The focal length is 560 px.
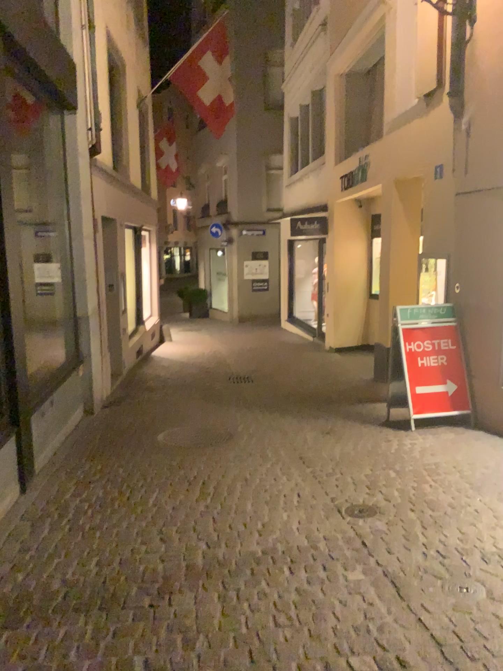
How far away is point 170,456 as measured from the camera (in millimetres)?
4684

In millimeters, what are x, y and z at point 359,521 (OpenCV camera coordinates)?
(660, 1177, 3410)

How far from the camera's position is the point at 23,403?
3775mm

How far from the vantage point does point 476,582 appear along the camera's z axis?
2727mm

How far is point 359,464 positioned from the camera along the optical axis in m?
4.43

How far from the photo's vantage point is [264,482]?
162 inches

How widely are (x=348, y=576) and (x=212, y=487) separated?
143 centimetres

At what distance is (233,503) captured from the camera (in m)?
3.72

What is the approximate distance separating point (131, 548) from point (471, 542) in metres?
1.88

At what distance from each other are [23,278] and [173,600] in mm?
2400

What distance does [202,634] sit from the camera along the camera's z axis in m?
2.35

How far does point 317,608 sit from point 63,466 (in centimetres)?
253

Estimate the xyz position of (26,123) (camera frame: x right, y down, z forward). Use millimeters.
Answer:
(-1596, -1458, 3988)

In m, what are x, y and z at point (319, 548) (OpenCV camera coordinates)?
(0.38, 1.21, 3.10)

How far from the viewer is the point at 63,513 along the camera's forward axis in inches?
140

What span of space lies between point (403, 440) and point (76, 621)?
10.9 feet

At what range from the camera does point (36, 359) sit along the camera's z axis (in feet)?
15.3
